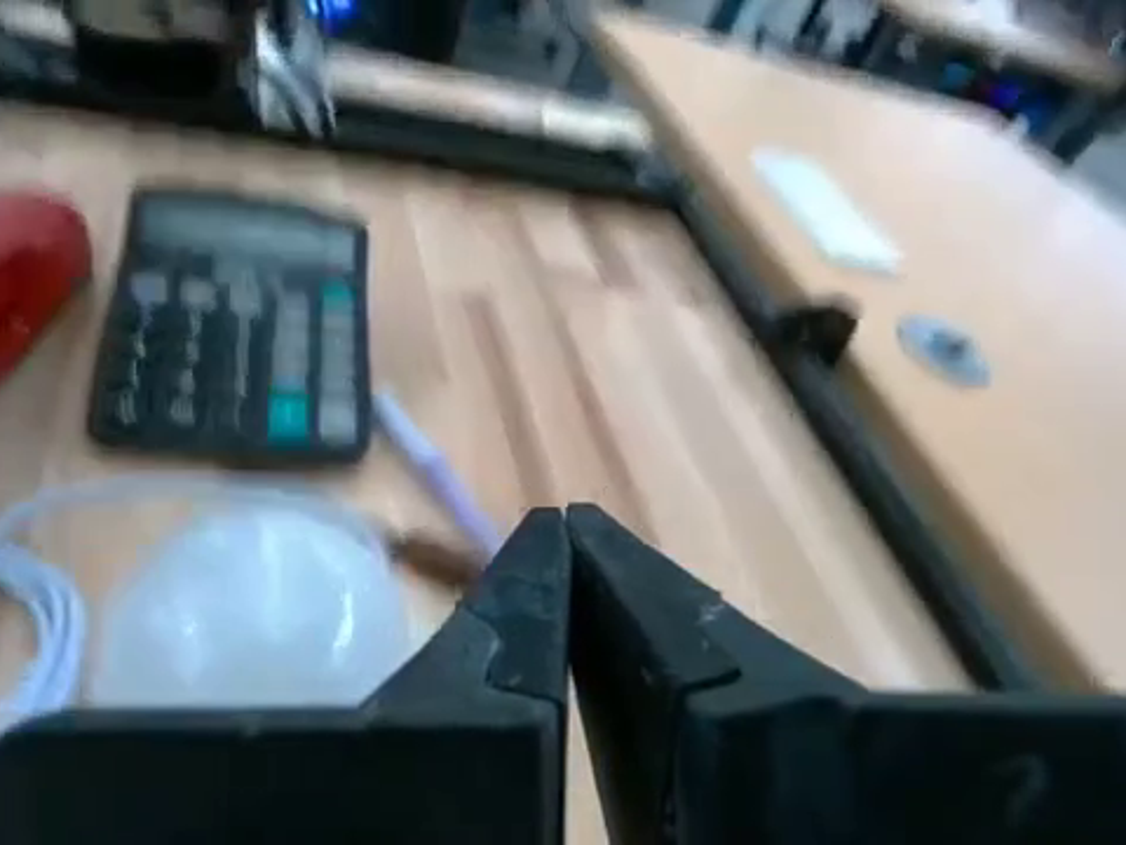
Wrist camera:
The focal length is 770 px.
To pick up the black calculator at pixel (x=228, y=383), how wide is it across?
11.8 centimeters.
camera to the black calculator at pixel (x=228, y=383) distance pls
33.9 centimeters.
